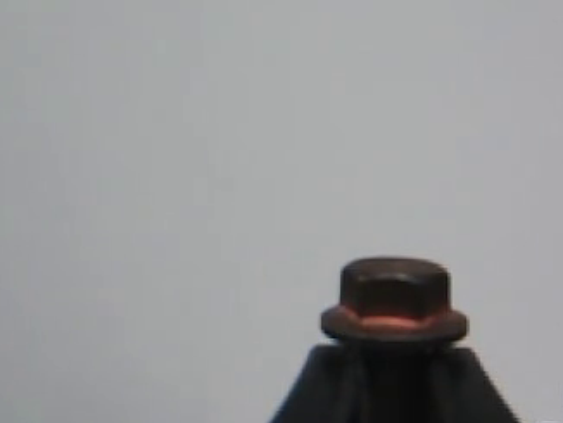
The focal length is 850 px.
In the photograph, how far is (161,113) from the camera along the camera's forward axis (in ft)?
2.69

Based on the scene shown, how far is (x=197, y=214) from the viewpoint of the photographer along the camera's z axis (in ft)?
2.71

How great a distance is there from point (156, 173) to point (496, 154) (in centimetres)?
33.2

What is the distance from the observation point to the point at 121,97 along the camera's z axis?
32.93 inches

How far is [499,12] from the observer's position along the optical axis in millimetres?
655

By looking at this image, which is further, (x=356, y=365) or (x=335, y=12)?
(x=335, y=12)

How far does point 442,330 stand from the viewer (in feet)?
0.35

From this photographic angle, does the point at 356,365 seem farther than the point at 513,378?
No

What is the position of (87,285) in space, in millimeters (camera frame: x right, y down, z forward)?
(-195, 74, 899)

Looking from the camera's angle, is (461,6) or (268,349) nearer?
(461,6)

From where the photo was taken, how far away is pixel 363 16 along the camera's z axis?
709 mm

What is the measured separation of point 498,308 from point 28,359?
1.670 ft

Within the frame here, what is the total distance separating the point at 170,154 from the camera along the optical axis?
32.51 inches

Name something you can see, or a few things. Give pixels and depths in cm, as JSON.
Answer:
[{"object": "bolt", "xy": [391, 363], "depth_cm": 10.6}]

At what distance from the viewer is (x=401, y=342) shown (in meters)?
0.10

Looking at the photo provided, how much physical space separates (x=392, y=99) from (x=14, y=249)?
445mm

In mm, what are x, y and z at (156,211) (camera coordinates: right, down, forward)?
(-120, -1, 846)

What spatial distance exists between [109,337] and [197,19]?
33.8cm
